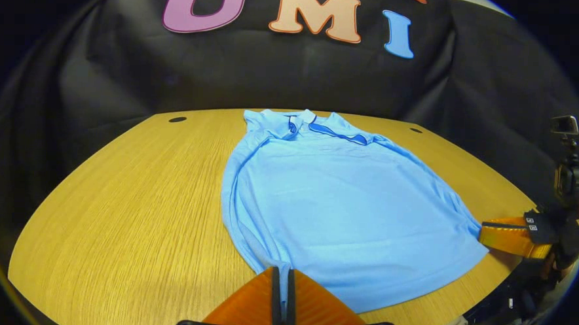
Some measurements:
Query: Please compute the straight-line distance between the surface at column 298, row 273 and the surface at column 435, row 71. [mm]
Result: Approximately 1087 millimetres.
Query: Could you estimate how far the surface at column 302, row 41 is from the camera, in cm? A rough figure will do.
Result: Approximately 60 centimetres.
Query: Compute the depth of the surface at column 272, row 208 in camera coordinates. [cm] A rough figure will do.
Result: Approximately 21 centimetres.
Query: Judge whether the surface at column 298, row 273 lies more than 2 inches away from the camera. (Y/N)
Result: Y.
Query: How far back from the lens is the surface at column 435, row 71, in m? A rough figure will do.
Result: Approximately 0.72 metres.
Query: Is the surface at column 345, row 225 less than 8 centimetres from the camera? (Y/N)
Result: N.
